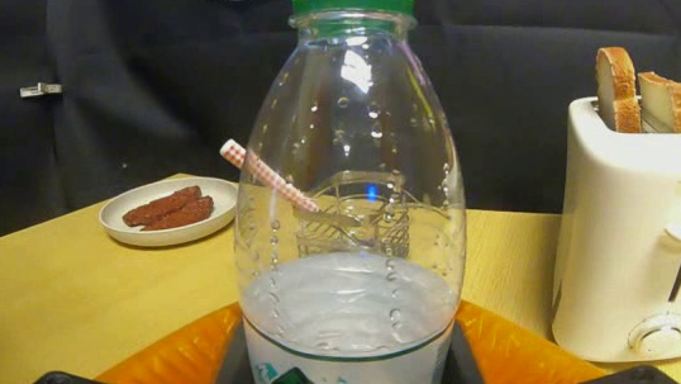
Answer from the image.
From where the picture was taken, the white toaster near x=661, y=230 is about 15.6 centimetres away.
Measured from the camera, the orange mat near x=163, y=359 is 10.8 centimetres away.
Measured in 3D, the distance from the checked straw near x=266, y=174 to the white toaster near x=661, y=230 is 18.2 centimetres.
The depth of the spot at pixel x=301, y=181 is 9.8 centimetres.
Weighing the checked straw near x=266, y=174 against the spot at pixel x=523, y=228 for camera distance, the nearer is the checked straw near x=266, y=174.
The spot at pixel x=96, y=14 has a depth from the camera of 77.5 centimetres.
